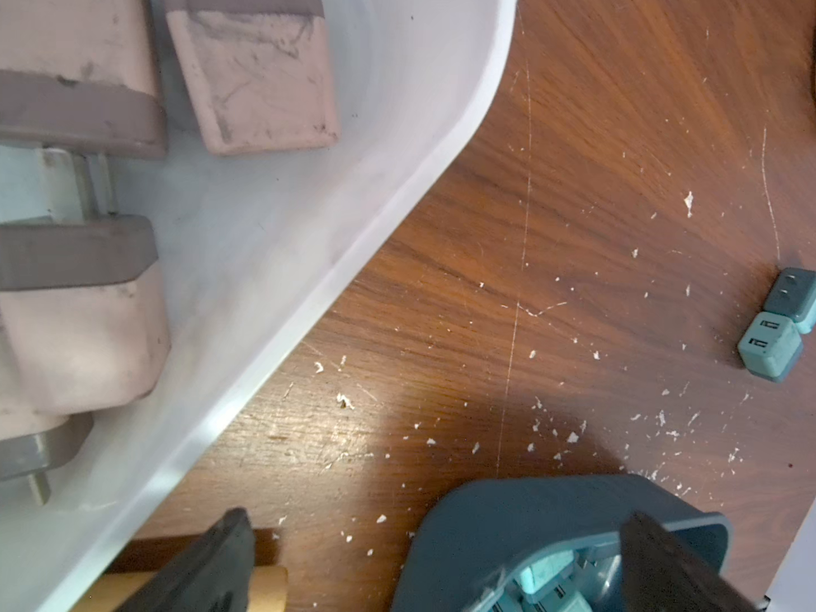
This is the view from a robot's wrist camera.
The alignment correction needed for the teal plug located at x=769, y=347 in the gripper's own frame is 11.0 inches right and 3.5 inches down.
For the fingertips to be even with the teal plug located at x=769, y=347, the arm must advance 7.7 inches.
